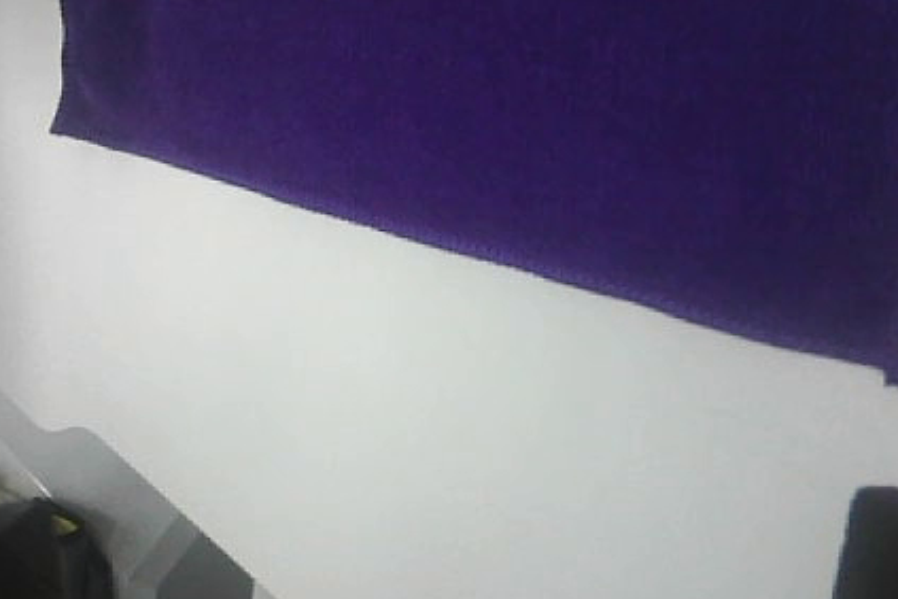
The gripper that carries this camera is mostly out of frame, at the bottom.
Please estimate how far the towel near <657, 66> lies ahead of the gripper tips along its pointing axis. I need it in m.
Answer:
about 0.123 m
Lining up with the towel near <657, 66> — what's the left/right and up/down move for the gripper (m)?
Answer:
right by 0.047 m, up by 0.038 m
